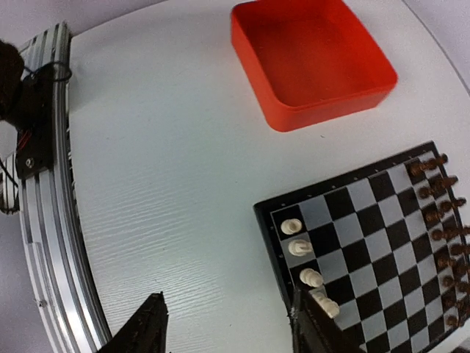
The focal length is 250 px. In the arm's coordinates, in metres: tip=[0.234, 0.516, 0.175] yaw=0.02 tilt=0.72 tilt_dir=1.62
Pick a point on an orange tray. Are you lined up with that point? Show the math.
Orange tray: pixel (316, 66)
Going straight down, the gripper lands at: (232, 266)
Offset right in the picture ≈ 0.126 m
Offset up in the picture ≈ 0.262 m
Picture right, in the arm's axes = (cos(yaw), sin(yaw)) = (cos(0.02), sin(0.02)) = (1.000, 0.020)
Picture up, in the arm's axes = (-sin(yaw), cos(yaw)) = (-0.020, 1.000)
Move = offset right · picture right + offset up · picture up = 0.126 · (1.000, 0.020) + 0.262 · (-0.020, 1.000) = (0.121, 0.265) m
Target = tip + move = (0.234, 0.516) + (0.121, 0.265) = (0.355, 0.781) m
Length of the move = √(0.121² + 0.265²) = 0.291 m
Lined up (within 0.02 m)? 0.291 ≥ 0.02, so no
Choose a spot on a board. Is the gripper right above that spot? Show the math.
Board: pixel (376, 254)
Going straight down, the gripper lands at: (232, 266)
Offset right in the picture ≈ 0.166 m
Offset up in the picture ≈ 0.001 m
Picture right, in the arm's axes = (cos(yaw), sin(yaw)) = (cos(0.02), sin(0.02)) = (1.000, 0.020)
Picture up, in the arm's axes = (-sin(yaw), cos(yaw)) = (-0.020, 1.000)
Move = offset right · picture right + offset up · picture up = 0.166 · (1.000, 0.020) + 0.001 · (-0.020, 1.000) = (0.166, 0.004) m
Target = tip + move = (0.234, 0.516) + (0.166, 0.004) = (0.400, 0.520) m
Length of the move = √(0.166² + 0.004²) = 0.166 m
Lined up (within 0.02 m)? 0.166 ≥ 0.02, so no
